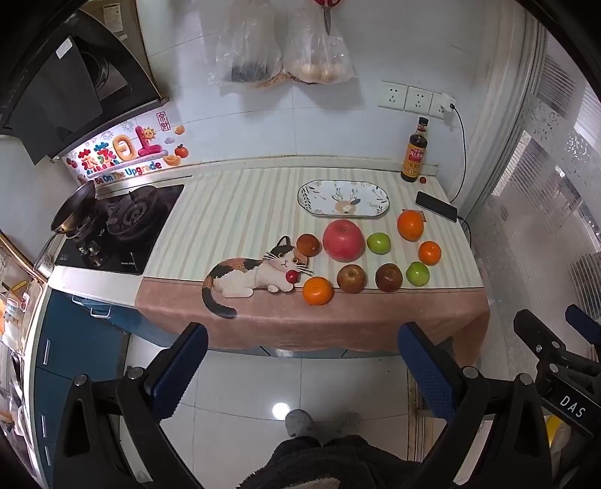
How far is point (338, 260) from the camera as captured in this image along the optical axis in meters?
0.561

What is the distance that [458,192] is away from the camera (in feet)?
2.162

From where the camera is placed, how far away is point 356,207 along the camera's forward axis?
2.187 ft

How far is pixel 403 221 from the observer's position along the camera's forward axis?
57.4 centimetres

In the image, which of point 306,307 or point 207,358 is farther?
point 207,358

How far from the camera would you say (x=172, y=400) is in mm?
71

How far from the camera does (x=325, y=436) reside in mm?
892

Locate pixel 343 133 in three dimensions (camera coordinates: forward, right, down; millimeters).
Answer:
(689, 142, -407)

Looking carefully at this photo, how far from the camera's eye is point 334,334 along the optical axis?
529 mm

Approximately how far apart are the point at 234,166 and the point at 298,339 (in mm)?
647

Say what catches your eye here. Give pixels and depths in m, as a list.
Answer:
- plate (379, 209): 0.651 m

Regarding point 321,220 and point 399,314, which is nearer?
point 399,314

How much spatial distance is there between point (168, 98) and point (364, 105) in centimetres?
62.9

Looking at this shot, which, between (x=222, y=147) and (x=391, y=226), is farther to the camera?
(x=222, y=147)

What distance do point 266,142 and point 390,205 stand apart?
472 mm

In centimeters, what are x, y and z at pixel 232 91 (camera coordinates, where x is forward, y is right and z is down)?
(56.3, -21.4, -50.6)

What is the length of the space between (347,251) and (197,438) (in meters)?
1.279

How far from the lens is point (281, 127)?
680mm
